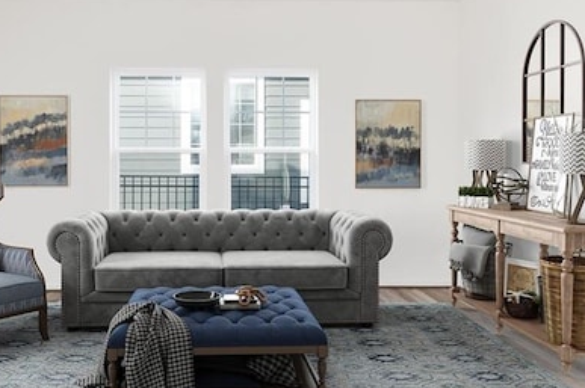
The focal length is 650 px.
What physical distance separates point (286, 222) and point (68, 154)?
230cm

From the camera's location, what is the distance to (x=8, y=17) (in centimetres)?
606

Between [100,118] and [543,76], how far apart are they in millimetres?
3961

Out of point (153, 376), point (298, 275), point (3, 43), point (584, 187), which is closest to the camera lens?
point (153, 376)

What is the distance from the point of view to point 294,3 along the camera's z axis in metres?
6.44

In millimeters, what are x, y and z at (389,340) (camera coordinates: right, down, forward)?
(670, 1026, 4693)

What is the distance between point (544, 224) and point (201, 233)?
8.94 ft

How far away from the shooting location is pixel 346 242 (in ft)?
16.7

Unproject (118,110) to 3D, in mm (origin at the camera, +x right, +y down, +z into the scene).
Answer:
(-1756, -839, 6417)

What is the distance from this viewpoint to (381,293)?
641 centimetres

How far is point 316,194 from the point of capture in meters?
6.65

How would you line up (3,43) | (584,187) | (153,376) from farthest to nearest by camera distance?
1. (3,43)
2. (584,187)
3. (153,376)

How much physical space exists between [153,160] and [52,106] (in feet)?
3.69

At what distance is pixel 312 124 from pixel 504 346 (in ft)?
9.80

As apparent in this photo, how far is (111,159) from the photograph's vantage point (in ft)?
20.8

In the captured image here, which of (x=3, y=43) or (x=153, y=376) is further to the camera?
(x=3, y=43)

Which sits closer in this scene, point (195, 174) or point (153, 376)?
point (153, 376)

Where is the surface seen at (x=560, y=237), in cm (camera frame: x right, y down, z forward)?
(155, 25, 395)

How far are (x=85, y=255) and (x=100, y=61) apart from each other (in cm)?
236

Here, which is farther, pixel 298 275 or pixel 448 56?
pixel 448 56

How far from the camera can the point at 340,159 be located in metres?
6.61

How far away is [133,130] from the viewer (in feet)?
21.1

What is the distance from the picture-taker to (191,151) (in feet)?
21.3
